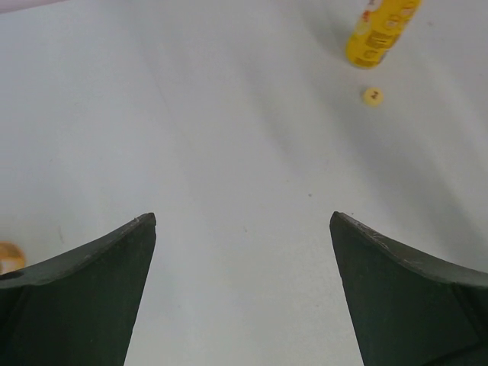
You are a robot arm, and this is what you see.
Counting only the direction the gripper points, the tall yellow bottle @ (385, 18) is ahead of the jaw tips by 35.3 cm.
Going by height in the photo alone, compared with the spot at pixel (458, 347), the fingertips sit higher.
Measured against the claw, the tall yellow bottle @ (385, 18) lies right.
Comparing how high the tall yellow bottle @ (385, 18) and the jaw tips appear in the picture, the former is higher.
